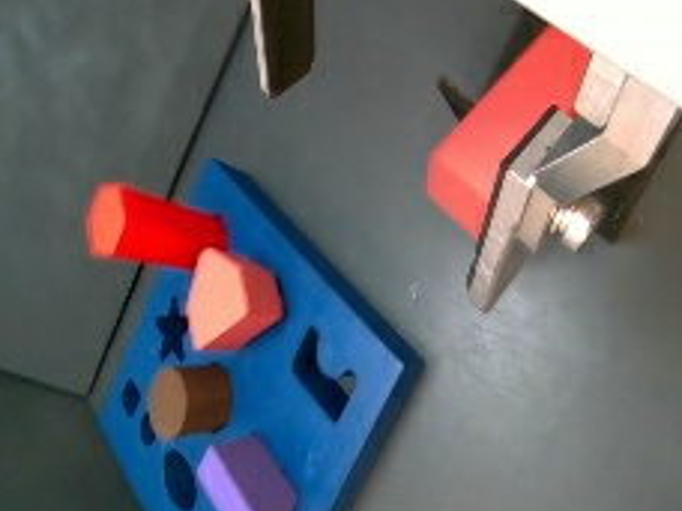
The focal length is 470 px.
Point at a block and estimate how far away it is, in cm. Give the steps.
Pixel: (243, 482)
Opposite edges: (212, 506), (276, 467)
Apparent span = √((276 − 212)² + (506 − 467)²) = 75 px
Actual span ≈ 5.0 cm
Distance from the camera = focal length × actual span / apparent span = 470 × 5.0 / 75 = 31.3 cm
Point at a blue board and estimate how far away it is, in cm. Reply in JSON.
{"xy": [324, 386], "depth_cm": 37.5}
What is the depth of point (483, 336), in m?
0.342
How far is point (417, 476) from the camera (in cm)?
35.5
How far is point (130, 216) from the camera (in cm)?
31.5
